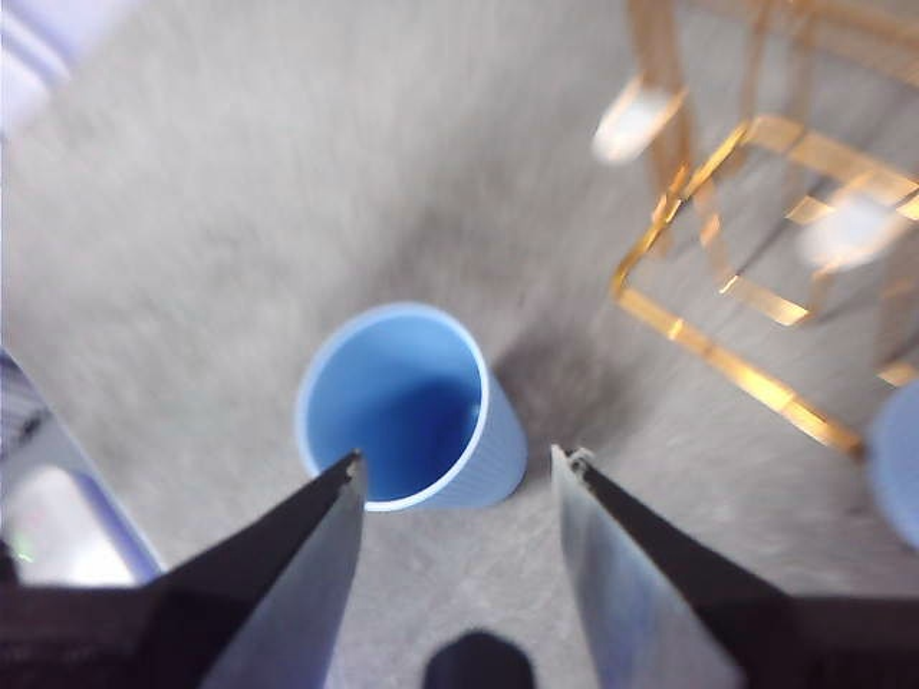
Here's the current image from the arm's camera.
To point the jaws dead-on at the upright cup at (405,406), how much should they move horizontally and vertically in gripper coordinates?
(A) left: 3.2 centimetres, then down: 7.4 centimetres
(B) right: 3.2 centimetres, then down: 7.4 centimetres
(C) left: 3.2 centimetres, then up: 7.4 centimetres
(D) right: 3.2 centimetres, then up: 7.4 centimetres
A
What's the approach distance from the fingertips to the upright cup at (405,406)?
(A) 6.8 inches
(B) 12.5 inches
A
